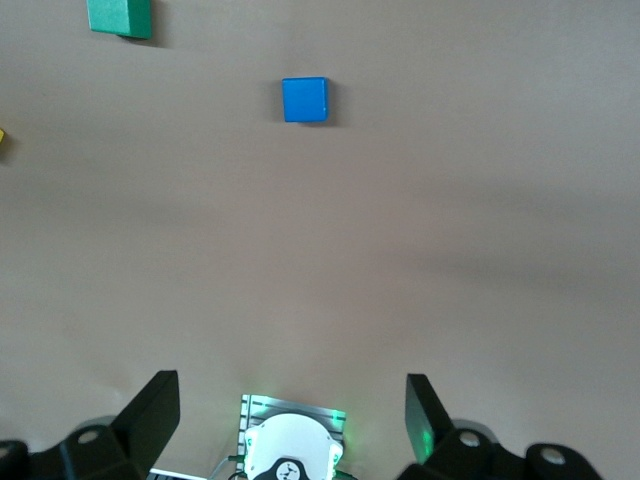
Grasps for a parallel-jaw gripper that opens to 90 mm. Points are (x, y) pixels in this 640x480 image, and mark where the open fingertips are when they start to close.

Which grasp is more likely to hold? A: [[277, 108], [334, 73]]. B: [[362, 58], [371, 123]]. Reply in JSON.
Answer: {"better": "A", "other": "misses"}

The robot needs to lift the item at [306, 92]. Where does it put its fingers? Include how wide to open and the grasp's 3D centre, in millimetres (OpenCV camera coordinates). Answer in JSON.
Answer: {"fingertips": [[279, 99], [337, 98]], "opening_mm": 72, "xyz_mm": [-18, -177, 478]}

